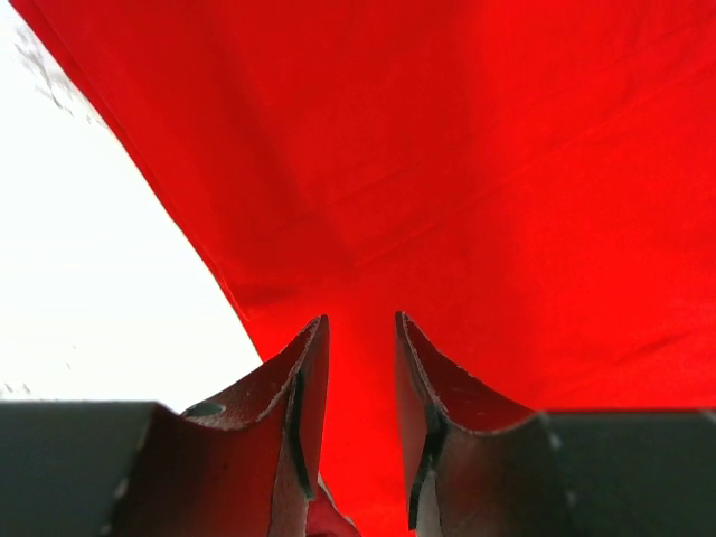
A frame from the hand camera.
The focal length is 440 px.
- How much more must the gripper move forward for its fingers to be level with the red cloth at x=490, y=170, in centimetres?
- 6 centimetres along the approach axis.
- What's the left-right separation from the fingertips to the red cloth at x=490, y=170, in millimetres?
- Roughly 51 millimetres right.
